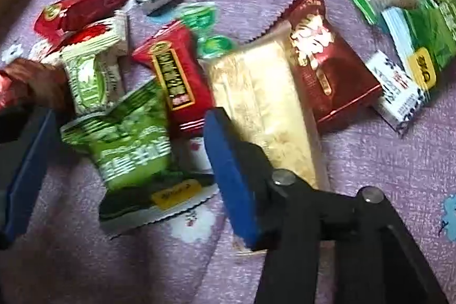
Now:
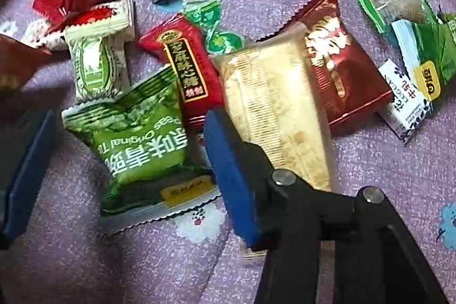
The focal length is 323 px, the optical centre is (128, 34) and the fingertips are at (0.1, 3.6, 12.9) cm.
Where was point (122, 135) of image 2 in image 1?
[113, 145]
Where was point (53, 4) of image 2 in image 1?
[50, 26]
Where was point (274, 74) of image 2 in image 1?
[259, 76]
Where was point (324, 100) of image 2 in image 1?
[310, 98]
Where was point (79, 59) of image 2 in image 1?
[76, 78]
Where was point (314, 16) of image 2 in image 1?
[298, 15]
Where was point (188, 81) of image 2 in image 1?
[174, 90]
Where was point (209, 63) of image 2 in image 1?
[196, 70]
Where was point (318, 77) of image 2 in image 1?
[304, 75]
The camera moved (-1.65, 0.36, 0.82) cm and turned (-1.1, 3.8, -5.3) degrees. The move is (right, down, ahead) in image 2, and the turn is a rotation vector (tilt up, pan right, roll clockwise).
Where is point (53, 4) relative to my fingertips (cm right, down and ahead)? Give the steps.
In image 1: (50, 26)
Lens distortion: small
Corrected for the turn = (50, 26) rotated by (1.1, -3.8, 5.3) degrees = (28, 11)
Parallax in x = 28 - 53 = -25 px
Pixels from centre = 28 - 128 = -100 px
Depth = (focal length · move right - pixels from centre · move ahead) / parallax = (323 · (-1.65) - (-100) · 0.82) / (-25) = (-532.95 - (-82)) / (-25) = -450.95 / (-25) = 18.0 cm
Right of the camera = (x - centre x) · depth / focal length = (53 - 128) · 18.0 / 323 = -4.2 cm
Down from the camera = (y - centre y) · depth / focal length = (4 - 34) · 18.0 / 323 = -1.7 cm
From the fingertips = (right, down, depth) - fingertips = (-4.2, -1.7, 18.0) - (0.1, 3.6, 12.9) = (-4.3, -5.3, 5.1) cm
Would the fingertips close on that exact spot? no
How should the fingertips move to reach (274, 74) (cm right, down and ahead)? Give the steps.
In image 1: (259, 76)
Lens distortion: too large to triangulate
Depth by eye ≈ 11.5 cm
Right of the camera ≈ 5.7 cm
Down from the camera ≈ 1.6 cm
From the fingertips = (right, down, depth) - fingertips = (5.7, 1.6, 11.5) - (0.1, 3.6, 12.9) = (5.6, -2.0, -1.4) cm
Would the fingertips close on that exact spot? no
